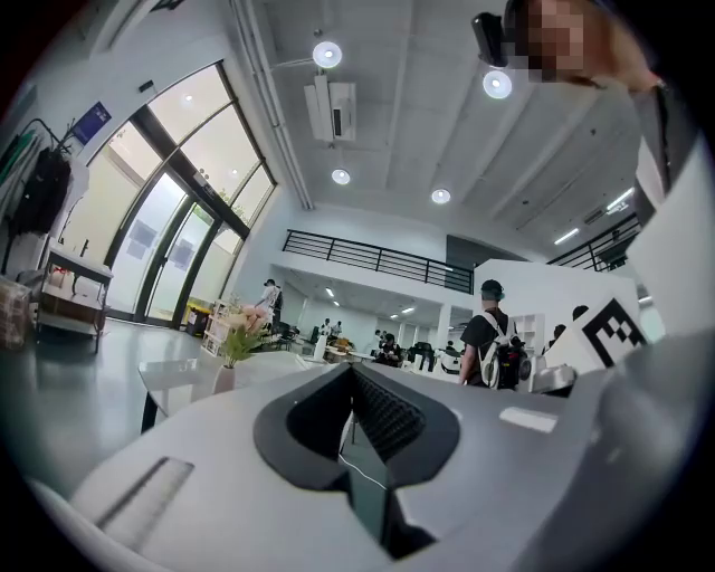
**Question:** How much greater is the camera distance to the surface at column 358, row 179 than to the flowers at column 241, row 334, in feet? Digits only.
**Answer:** 16.5

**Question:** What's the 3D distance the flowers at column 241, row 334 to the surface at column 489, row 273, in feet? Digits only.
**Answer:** 18.0

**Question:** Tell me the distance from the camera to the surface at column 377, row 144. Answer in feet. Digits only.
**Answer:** 13.5

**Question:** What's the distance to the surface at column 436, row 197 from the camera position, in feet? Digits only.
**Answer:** 14.1

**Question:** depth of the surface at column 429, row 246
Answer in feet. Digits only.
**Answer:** 17.3

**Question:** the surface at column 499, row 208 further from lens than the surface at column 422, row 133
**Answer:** Yep.

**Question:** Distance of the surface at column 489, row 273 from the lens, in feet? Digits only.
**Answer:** 13.1

